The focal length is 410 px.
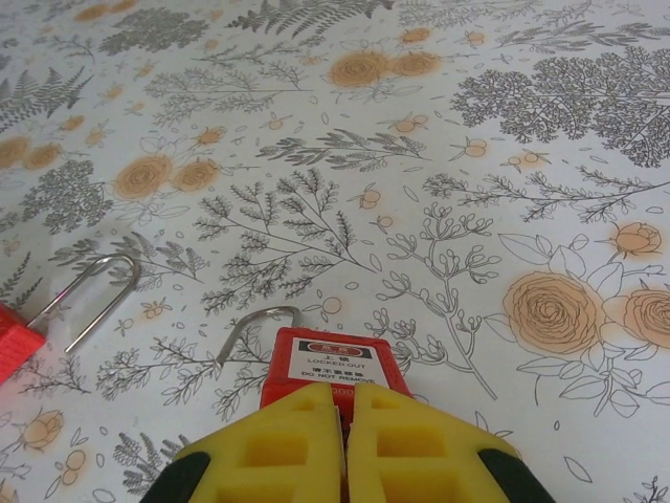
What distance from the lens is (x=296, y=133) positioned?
274 mm

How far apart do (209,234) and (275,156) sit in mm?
68

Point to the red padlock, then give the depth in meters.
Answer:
[335,367], 0.115 meters

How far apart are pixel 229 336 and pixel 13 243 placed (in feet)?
0.593

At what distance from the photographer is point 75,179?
0.291 meters

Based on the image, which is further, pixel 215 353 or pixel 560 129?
pixel 560 129

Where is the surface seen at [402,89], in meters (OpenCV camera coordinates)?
(0.044, -0.111, 0.280)

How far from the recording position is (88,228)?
0.259m

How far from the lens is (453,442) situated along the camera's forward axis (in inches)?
2.60

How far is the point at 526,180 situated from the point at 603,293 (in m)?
0.071

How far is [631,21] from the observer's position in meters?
0.276

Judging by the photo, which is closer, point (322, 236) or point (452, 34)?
point (322, 236)

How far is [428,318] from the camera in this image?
184mm

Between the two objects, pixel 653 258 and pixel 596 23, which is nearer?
pixel 653 258

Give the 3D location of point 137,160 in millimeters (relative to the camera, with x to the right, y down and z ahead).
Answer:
(-143, -64, 290)

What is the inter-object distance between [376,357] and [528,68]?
23.9 centimetres

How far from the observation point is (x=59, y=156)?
1.025ft

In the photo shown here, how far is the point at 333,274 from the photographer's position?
206 mm
